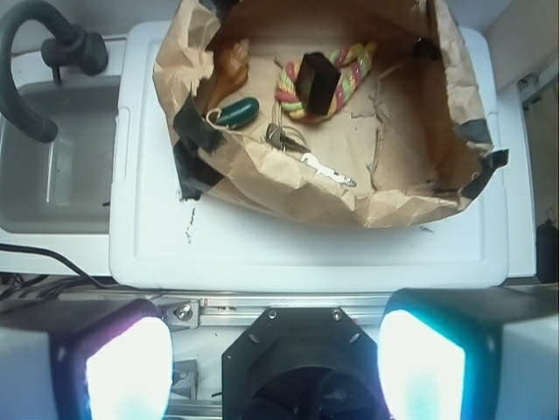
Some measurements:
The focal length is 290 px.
Query: Kindly provide the distance between the spot at pixel (186,87) and the table near (307,257).
1: 188 mm
2: 405 mm
3: 41 mm
4: 87 mm
Result: 1
Query: The paper bag near (262,167) and the spot at pixel (240,297): which is further from the camera?
1: the spot at pixel (240,297)
2: the paper bag near (262,167)
Result: 1
Query: Going by depth from the camera, is the spot at pixel (243,147) the nearer one relative to the table near (307,257)?
1: Yes
2: No
Result: 1
Query: What's nearer the camera in this picture, the spot at pixel (186,87) or the spot at pixel (477,51)?
1: the spot at pixel (186,87)
2: the spot at pixel (477,51)
Result: 1
